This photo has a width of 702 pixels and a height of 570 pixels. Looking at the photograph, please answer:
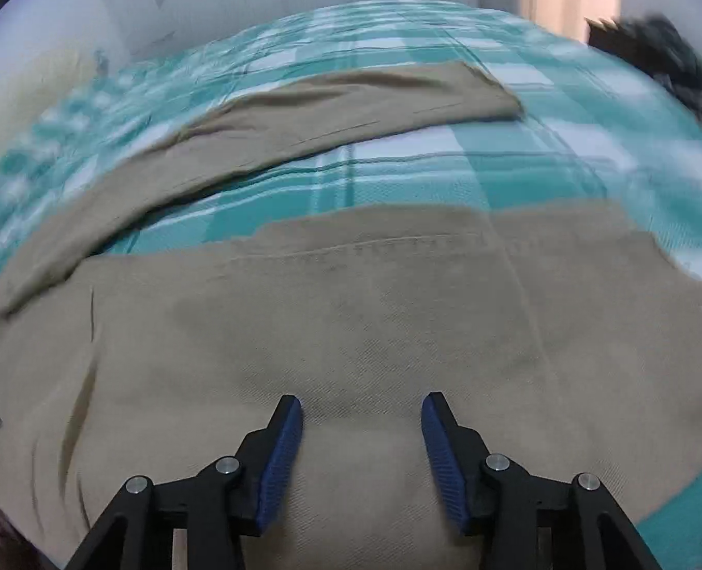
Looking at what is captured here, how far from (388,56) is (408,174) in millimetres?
284

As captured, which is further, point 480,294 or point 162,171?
point 162,171

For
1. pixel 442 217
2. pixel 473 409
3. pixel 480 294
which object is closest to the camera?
pixel 473 409

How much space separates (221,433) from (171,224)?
0.468 ft

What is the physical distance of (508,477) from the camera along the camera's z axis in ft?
0.204

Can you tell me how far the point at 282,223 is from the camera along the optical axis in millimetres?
158

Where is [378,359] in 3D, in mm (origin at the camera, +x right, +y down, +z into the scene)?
(10, 27, 113)

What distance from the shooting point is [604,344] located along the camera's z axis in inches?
3.92

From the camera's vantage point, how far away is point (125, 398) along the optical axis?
0.377 ft

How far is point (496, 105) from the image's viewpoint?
21.1 centimetres

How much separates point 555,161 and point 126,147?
492 millimetres

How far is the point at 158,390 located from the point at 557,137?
29.4 centimetres

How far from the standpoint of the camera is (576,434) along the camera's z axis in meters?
0.083

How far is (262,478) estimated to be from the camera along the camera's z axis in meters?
0.070

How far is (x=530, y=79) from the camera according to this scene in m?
0.261

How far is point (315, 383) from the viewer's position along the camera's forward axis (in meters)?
0.111

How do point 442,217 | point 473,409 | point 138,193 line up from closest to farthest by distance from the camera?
point 473,409, point 442,217, point 138,193

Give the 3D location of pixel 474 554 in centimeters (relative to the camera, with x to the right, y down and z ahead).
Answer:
(3.8, 8.1, 6.5)

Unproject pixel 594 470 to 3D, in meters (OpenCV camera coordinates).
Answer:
(0.085, 0.062, 0.072)

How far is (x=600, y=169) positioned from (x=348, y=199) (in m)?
0.176

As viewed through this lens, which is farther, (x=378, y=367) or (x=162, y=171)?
(x=162, y=171)

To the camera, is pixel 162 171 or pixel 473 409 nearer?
pixel 473 409

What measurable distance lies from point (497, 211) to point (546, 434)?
0.355 ft
